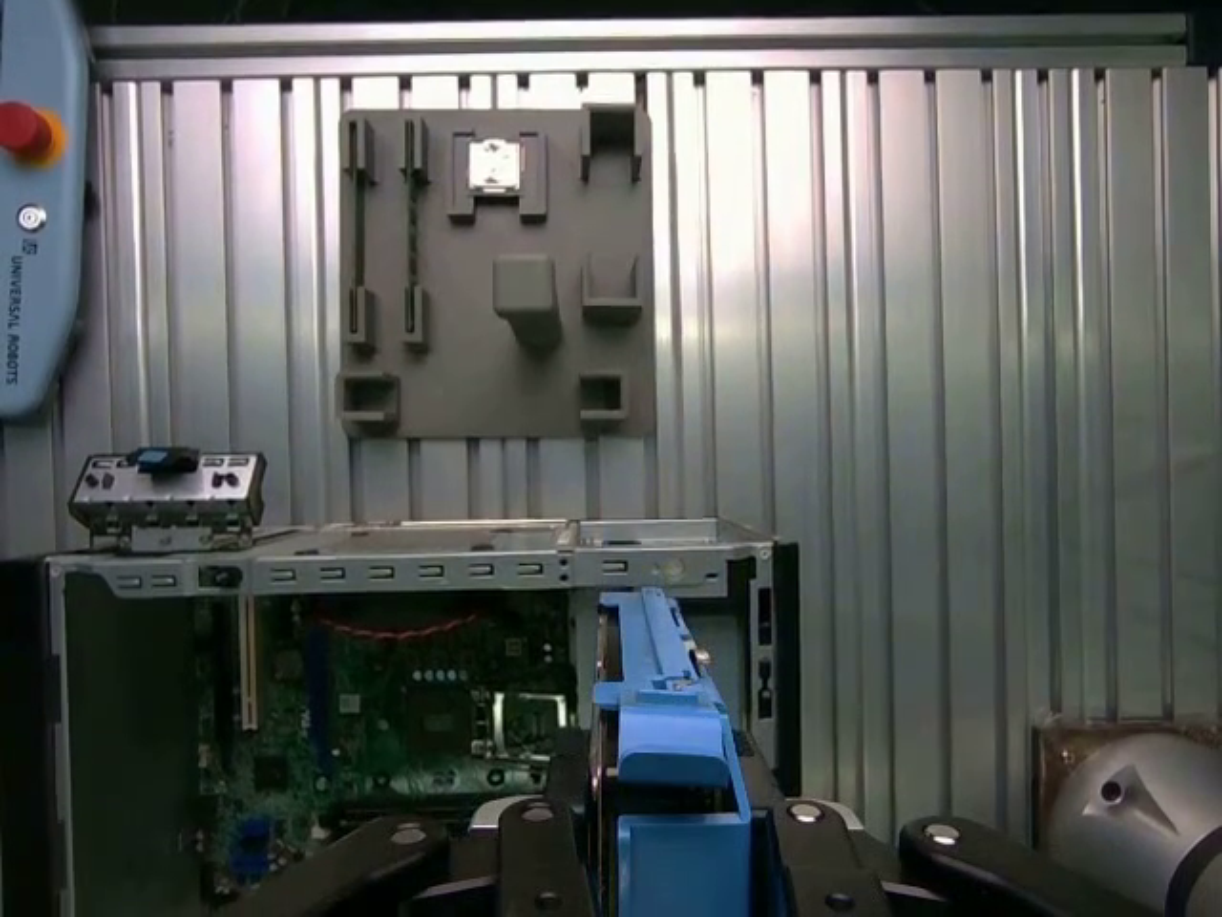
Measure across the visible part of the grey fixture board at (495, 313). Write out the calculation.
Real span ~ 21.4 cm
Opposite edges: (495, 111), (495, 436)
Apparent span = 436 - 111 = 325 px
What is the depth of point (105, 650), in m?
0.372
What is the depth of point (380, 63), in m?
0.503
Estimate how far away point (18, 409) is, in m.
0.468
